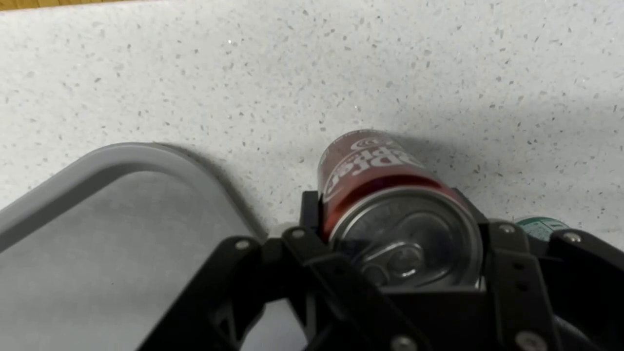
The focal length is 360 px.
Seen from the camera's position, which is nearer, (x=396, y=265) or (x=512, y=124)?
(x=396, y=265)

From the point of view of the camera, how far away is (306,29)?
19.9cm

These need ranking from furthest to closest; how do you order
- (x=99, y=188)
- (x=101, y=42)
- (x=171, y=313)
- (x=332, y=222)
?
(x=99, y=188), (x=101, y=42), (x=332, y=222), (x=171, y=313)

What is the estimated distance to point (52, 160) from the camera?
219 millimetres

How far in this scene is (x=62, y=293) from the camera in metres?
0.242

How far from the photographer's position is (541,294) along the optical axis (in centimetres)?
8.2

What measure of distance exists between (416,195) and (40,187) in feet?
0.685

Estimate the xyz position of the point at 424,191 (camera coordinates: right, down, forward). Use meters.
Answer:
(0.039, 0.007, 0.125)

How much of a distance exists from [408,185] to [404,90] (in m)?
0.099

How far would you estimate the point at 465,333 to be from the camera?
0.080 metres

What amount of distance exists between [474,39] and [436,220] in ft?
0.413

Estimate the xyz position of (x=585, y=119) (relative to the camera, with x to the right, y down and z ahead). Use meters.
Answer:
(0.162, -0.031, 0.213)

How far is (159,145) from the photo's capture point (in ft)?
0.670

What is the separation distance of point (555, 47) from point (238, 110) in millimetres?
185

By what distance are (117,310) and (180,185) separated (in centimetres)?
10.5

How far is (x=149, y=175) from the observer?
0.720ft

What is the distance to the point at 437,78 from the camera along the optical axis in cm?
20.6

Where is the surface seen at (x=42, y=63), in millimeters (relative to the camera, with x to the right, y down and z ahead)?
(-156, -62, 203)

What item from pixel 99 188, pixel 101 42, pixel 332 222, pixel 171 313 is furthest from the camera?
pixel 99 188

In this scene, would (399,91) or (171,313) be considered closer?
(171,313)

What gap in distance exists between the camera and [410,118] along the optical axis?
212mm

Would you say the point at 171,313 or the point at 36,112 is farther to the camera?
the point at 36,112

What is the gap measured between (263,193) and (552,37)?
0.190 meters
